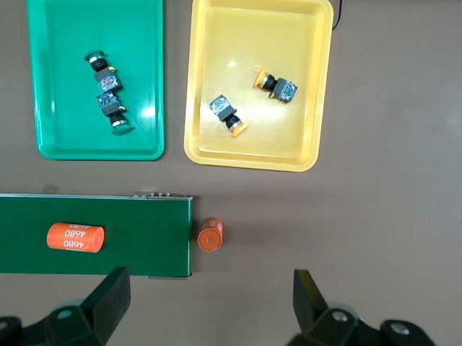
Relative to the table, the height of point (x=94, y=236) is 9.2 centimetres.
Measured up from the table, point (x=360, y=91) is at 0.0 centimetres.
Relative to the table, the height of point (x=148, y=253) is 7.0 centimetres.
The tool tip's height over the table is 42.2 centimetres.
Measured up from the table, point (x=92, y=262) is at 7.1 centimetres.
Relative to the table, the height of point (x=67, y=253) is 7.1 centimetres.
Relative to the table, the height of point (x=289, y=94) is 2.8 centimetres.
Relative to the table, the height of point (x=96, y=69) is 2.5 centimetres.
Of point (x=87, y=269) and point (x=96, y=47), point (x=87, y=269) is higher.
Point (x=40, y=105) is 1.7 centimetres above the table.
